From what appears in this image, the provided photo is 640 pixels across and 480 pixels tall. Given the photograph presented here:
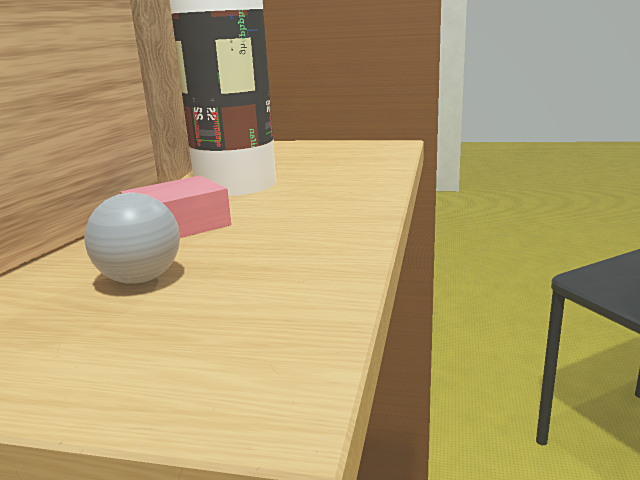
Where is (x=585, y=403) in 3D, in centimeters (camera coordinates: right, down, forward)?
(74.4, 45.8, 160.3)

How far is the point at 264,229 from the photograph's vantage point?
416mm

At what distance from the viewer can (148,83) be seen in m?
0.49

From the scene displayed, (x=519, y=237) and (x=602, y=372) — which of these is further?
(x=519, y=237)

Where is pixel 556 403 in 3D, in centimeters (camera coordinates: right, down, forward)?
(66.5, 46.0, 160.9)

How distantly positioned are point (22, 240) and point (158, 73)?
0.21 meters

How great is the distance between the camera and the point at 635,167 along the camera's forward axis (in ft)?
12.57

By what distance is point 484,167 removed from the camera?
401.7cm

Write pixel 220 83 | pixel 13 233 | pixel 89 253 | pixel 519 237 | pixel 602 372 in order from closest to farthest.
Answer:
pixel 89 253, pixel 13 233, pixel 220 83, pixel 602 372, pixel 519 237

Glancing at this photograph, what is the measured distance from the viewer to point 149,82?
0.49 metres

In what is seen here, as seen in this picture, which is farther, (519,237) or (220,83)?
(519,237)

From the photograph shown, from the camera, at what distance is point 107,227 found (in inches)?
12.20

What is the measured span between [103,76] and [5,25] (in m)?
0.08

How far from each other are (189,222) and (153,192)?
0.04m

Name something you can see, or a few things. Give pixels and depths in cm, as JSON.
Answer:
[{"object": "ball", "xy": [132, 238], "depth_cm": 31.0}]

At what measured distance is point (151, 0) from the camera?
493mm

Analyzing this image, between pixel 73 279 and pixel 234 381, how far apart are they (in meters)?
0.16

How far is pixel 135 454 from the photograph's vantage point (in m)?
0.20
